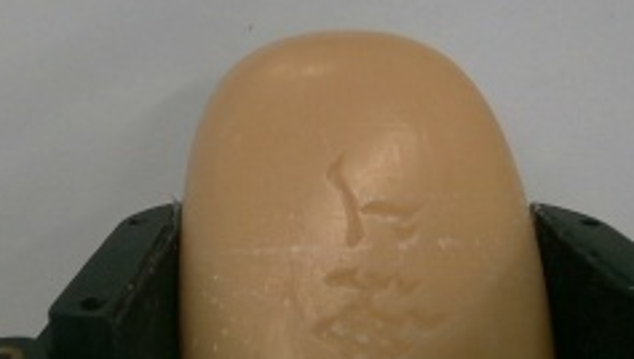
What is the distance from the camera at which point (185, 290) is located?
0.085 m

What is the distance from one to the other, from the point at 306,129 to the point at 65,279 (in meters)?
0.065

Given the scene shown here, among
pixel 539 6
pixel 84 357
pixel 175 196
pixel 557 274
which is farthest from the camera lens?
pixel 539 6

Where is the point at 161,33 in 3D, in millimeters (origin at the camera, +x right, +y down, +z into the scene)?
(-39, -36, 146)

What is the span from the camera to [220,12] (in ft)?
0.491

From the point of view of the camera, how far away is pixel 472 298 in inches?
3.15

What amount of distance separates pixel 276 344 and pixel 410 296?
1.9cm

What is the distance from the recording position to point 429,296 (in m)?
0.079

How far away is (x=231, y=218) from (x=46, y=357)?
0.031 meters

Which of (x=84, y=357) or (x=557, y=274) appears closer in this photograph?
(x=84, y=357)

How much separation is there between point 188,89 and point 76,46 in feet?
0.101

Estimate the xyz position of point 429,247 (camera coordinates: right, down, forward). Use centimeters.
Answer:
(1.6, 1.0, 8.2)

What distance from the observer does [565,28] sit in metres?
0.154

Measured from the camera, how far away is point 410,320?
78mm

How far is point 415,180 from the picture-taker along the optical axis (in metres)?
0.087

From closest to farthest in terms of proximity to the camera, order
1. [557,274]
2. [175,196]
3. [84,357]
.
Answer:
1. [84,357]
2. [557,274]
3. [175,196]

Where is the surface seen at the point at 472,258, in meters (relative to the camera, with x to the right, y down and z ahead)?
(0.022, 0.011, 0.083)

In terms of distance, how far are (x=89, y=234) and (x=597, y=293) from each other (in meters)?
0.098

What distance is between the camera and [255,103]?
0.095m

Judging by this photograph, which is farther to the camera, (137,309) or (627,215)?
(627,215)

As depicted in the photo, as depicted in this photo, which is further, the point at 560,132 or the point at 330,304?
the point at 560,132

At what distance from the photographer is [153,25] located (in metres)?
0.147

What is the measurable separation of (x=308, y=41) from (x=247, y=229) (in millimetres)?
38
